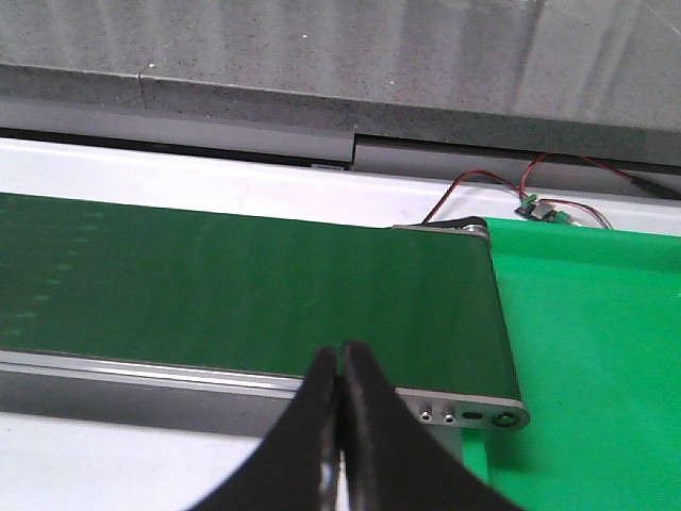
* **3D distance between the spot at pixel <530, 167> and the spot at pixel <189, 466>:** 429mm
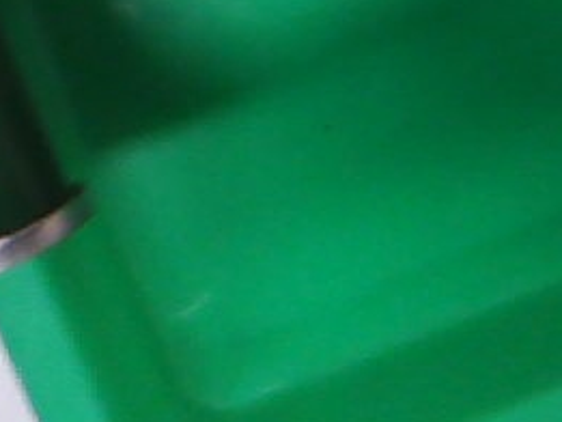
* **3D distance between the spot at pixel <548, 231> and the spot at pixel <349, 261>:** 50mm
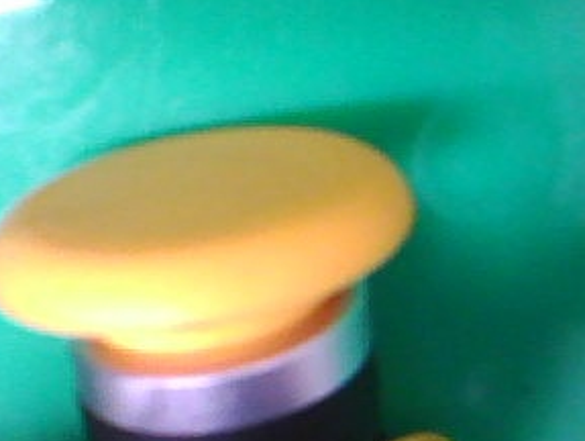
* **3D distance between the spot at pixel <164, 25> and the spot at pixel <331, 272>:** 35mm
